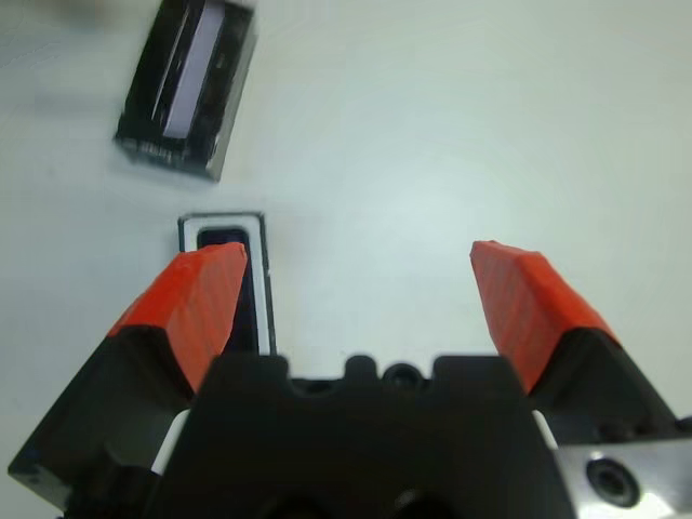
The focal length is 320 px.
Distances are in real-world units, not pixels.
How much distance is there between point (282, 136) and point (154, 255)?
4.46 inches

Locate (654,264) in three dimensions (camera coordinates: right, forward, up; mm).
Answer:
(275, 293, 14)

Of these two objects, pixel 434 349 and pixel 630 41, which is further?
pixel 630 41

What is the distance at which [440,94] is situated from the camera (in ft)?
0.834

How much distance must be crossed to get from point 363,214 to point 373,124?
69 millimetres

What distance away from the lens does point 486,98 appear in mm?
264

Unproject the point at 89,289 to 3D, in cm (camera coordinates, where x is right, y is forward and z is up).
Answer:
(-15.5, 18.6, -0.5)

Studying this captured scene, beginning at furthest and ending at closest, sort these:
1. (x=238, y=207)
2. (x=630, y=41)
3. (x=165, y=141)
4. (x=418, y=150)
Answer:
(x=630, y=41)
(x=418, y=150)
(x=238, y=207)
(x=165, y=141)

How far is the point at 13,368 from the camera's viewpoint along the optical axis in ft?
0.568

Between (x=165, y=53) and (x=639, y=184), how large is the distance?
39.4 centimetres

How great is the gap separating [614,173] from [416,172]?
0.646 ft

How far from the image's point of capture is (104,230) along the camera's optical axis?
19.1 centimetres

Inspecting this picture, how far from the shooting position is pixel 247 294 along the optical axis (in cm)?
18.8

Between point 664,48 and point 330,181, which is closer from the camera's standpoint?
point 330,181

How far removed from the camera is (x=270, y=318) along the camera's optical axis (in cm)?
18.9

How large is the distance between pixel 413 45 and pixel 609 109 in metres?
0.199

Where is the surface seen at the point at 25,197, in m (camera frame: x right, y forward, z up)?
(-0.192, 0.182, 0.048)

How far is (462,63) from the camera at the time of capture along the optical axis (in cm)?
26.2

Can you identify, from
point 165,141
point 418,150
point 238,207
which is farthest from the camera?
point 418,150

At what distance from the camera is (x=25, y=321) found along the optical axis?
0.177 meters

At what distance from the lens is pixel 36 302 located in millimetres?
179

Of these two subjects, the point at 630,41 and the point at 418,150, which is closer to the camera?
the point at 418,150

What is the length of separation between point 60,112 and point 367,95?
197 mm
